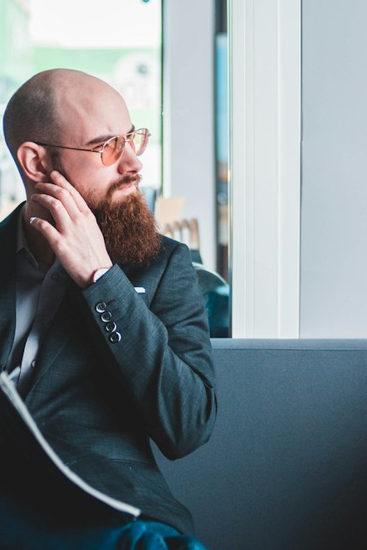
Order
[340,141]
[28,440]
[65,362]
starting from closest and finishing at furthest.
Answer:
[28,440] → [65,362] → [340,141]

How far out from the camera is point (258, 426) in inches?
64.4

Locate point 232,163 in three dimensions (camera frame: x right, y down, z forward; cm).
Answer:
(12, -27, 209)

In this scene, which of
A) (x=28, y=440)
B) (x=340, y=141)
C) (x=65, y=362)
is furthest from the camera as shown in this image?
(x=340, y=141)

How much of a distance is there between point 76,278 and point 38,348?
7.0 inches

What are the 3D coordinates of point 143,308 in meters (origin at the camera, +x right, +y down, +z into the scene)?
(-0.06, 0.05, 1.36)

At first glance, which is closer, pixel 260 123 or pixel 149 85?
pixel 260 123

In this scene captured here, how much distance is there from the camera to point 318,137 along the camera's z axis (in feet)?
6.67

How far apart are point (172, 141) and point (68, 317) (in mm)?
3421

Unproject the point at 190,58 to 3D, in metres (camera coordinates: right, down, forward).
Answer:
(0.04, -1.16, 4.65)

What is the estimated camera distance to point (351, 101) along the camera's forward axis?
6.63 ft

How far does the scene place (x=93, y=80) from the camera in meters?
1.53

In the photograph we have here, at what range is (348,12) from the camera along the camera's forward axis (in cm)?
200

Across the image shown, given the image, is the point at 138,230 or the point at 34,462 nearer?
the point at 34,462

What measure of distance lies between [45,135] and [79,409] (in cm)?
47

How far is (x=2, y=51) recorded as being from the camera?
442cm

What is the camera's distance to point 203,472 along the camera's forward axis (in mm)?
1621

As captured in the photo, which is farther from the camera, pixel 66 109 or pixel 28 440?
pixel 66 109

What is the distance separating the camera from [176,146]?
4.78 meters

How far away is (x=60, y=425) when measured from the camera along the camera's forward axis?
1.41 meters

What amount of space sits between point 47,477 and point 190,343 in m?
0.37

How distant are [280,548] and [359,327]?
0.63 metres

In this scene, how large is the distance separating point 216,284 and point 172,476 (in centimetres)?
72
